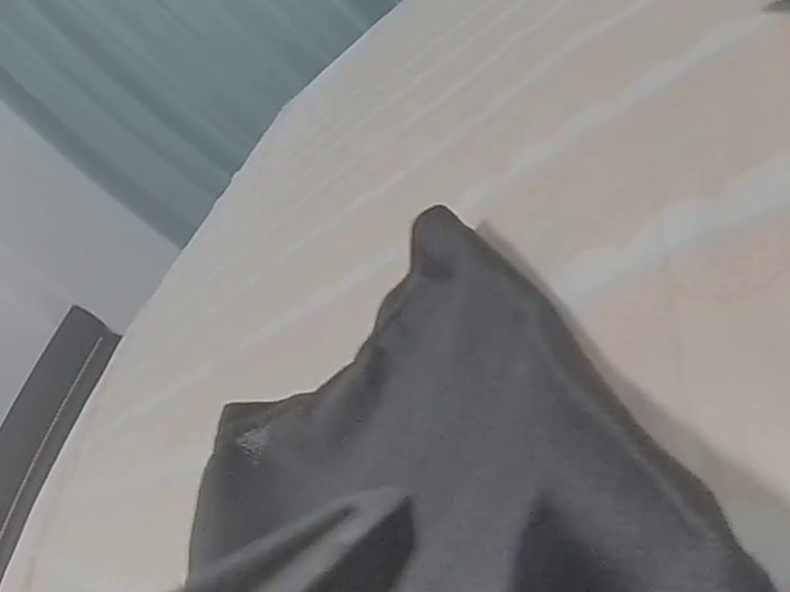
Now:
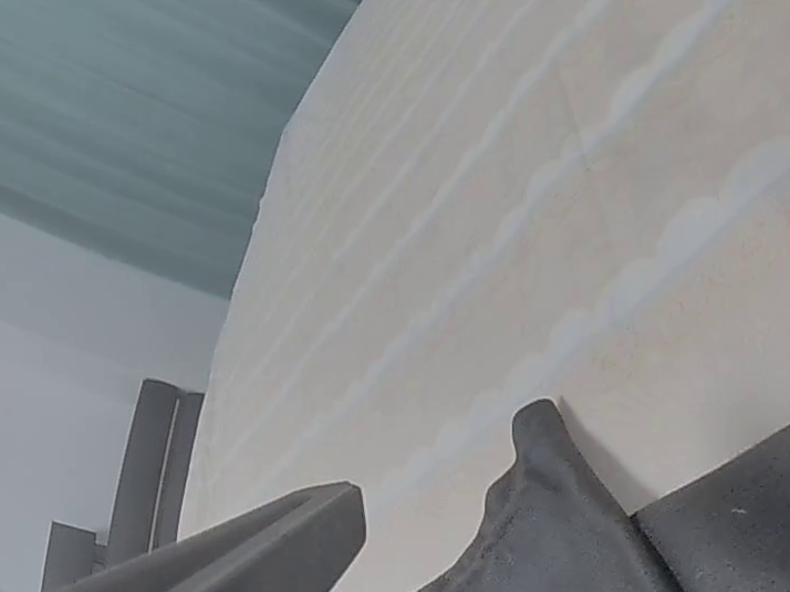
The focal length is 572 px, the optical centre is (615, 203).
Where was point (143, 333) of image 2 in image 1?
[85, 257]
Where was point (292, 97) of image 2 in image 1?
[309, 71]
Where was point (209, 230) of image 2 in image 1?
[186, 176]
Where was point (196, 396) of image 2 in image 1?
[115, 338]
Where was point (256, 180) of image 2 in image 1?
[247, 142]
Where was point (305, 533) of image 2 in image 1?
on the gripper
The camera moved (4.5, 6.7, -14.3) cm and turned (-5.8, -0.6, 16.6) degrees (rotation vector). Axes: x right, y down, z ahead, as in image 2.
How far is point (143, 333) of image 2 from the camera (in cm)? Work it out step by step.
In image 1: (85, 257)
Lens distortion: too large to triangulate
Depth ≈ 189.9 cm
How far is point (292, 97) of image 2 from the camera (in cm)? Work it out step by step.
In image 1: (309, 71)
Lens distortion: too large to triangulate
Depth ≈ 164.2 cm
